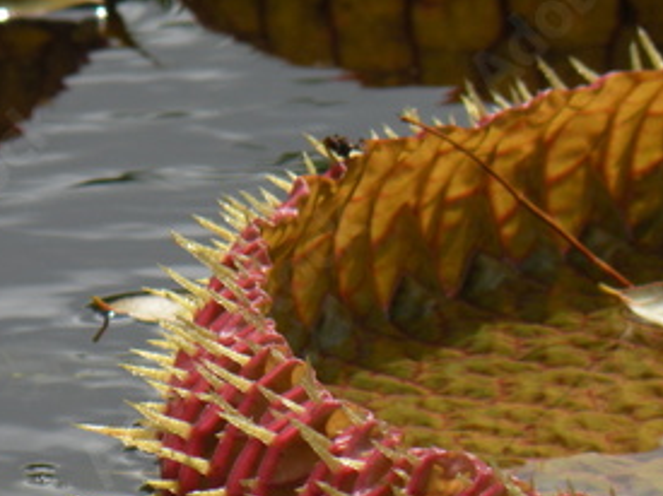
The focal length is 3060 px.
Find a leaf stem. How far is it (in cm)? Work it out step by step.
Location: (526, 203)
Opposite edges: (406, 114), (632, 287)
Apparent size = √((632 - 406)² + (287 - 114)²) = 285 px
Physical size ≈ 10.3 cm
Distance from the camera = focal length × physical size / apparent size = 3060 × 10.3 / 285 = 110.6 cm
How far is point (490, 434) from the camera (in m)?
1.042
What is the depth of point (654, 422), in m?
1.048
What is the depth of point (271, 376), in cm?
95.4
